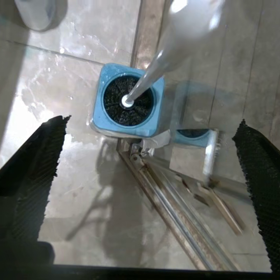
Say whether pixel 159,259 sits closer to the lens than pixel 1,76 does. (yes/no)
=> no
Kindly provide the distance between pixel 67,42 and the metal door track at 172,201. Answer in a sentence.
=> distance from pixel 67,42 to the metal door track at 172,201 is roughly 409 millimeters
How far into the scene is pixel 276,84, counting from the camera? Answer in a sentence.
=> The scene depth at pixel 276,84 is 624 millimeters.
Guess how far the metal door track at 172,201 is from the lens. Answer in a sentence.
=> Relative to the camera, the metal door track at 172,201 sits at a depth of 559 millimeters.
